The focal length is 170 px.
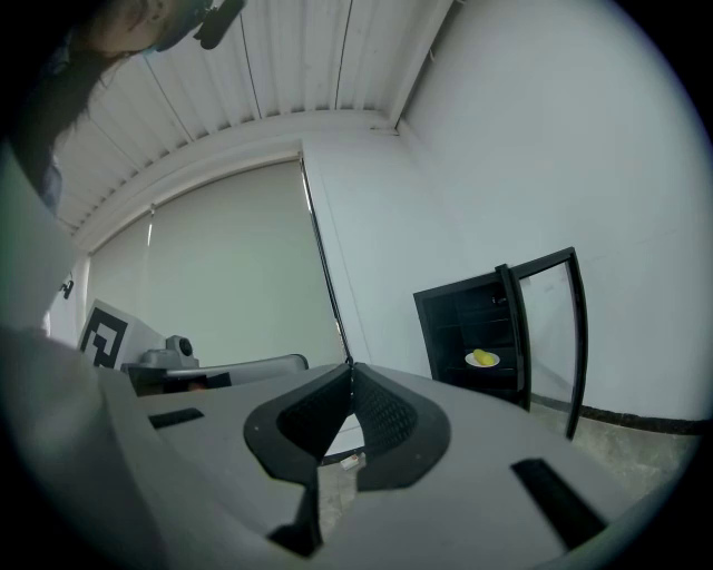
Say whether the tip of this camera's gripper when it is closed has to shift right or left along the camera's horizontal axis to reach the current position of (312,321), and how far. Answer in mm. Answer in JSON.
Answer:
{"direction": "left", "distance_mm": 314}

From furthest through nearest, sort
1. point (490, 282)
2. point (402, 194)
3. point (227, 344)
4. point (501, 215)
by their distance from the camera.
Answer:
point (402, 194)
point (227, 344)
point (501, 215)
point (490, 282)

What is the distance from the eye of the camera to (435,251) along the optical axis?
1.202 metres

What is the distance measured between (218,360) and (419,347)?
1.459m

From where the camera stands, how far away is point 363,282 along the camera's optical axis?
3.527ft

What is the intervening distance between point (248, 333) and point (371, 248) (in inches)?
41.93

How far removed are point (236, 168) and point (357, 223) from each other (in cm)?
129.0

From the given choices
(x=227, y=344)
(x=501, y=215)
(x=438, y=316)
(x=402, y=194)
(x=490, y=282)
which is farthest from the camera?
(x=402, y=194)

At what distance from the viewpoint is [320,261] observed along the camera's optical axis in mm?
1261

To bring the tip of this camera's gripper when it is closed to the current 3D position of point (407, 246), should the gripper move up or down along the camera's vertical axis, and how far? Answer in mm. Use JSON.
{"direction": "up", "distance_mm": 310}

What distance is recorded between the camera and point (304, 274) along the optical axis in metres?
1.222

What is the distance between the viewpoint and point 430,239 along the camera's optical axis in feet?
3.980

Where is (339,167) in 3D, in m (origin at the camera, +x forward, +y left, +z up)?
(1.212, 0.145, 0.935)

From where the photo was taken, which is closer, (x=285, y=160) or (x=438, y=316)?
(x=438, y=316)

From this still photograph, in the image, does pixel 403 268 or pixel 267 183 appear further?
pixel 267 183

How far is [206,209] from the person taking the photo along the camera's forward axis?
1.138 metres

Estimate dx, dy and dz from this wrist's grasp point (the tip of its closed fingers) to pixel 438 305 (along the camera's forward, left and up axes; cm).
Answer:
(62.6, -38.4, -5.6)

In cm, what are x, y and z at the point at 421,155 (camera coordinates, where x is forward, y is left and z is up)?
(125.8, -58.5, 115.3)

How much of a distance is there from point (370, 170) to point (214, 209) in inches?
55.26

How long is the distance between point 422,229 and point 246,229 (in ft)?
4.587

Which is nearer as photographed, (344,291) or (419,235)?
(344,291)

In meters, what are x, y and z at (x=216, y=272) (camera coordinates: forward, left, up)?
(1.085, 1.091, 0.078)

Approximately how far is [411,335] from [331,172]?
4.482 feet

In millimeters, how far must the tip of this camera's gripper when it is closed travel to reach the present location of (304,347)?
1163

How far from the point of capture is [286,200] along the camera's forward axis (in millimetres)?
1293

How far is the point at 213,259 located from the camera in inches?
43.04

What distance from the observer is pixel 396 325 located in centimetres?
105.8
